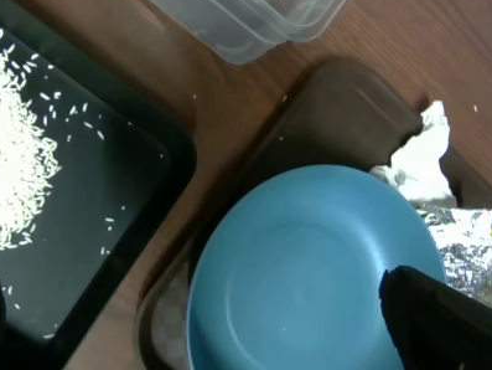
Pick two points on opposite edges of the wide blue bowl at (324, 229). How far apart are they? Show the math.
Physical size ~ 18.7 cm
Opposite edges: (197, 267), (443, 267)
Size in pixels = 443 - 197 = 246 px
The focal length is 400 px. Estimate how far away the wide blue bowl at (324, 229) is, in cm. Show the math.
Distance = focal length * physical size / size in pixels = 400 * 18.7 / 246 = 30.4 cm
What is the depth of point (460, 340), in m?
0.070
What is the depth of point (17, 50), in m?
0.279
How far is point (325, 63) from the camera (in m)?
0.345
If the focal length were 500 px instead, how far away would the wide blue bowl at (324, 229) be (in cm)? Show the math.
Distance = focal length * physical size / size in pixels = 500 * 18.7 / 246 = 38.0 cm
